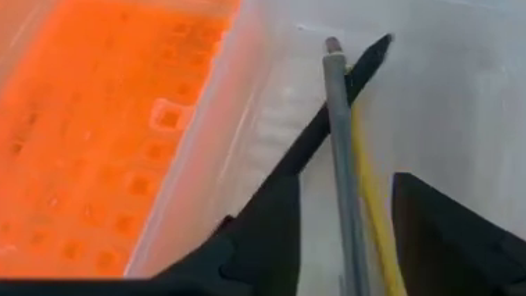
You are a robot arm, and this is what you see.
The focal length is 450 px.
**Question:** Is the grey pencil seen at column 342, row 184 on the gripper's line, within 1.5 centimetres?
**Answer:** No

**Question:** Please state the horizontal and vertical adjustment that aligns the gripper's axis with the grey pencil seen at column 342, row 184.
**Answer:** 0.3 centimetres to the right, then 3.4 centimetres down

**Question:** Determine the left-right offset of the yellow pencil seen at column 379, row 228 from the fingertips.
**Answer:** 1.7 centimetres to the right

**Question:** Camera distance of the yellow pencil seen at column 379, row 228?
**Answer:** 17.8 centimetres

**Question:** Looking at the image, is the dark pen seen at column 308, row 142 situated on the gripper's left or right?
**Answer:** Left

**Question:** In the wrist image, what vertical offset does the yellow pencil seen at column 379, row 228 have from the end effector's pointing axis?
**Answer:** 4.6 centimetres down

